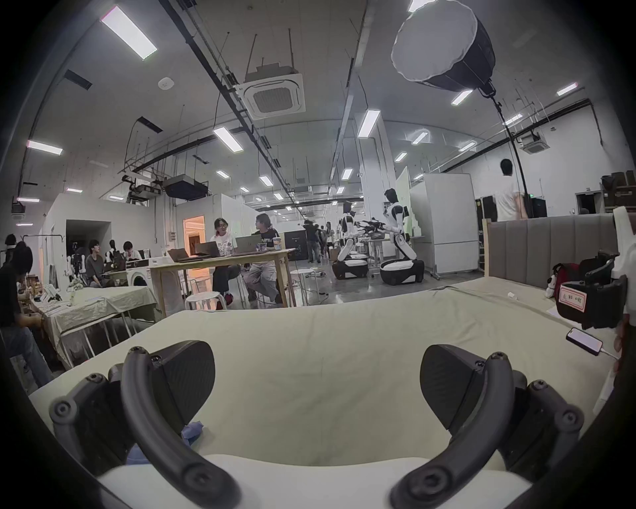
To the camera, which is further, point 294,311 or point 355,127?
point 355,127

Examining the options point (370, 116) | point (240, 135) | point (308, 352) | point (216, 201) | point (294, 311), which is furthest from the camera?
point (216, 201)

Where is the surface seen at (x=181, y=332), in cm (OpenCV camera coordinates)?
(-59.7, 33.7, 63.2)

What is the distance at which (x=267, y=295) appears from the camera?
98.71 inches

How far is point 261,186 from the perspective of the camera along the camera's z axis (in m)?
8.24

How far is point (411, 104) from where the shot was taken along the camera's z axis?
4.15m

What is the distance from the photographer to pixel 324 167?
328.88 inches

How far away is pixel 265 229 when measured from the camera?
2.44 meters

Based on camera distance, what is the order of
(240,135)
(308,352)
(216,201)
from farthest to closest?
(216,201), (240,135), (308,352)

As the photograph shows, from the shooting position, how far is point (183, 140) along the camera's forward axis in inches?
168.52

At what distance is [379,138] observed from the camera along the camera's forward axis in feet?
17.60

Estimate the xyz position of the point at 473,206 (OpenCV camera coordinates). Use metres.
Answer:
(2.722, -0.855, 2.529)

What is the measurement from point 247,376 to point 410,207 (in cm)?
366.6

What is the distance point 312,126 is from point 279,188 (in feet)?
11.66

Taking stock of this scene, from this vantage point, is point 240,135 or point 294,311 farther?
point 240,135

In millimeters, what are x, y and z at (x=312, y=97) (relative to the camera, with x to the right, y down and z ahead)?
(-159, -4272, 3956)

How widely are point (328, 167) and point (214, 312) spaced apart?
28.766 ft

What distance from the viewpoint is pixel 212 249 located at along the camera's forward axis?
1.94 m

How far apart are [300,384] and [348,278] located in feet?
10.90

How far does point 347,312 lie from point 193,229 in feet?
25.88

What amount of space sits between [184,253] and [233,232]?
523.6 centimetres

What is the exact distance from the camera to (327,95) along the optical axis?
3.88 meters

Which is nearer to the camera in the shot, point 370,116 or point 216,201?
point 370,116
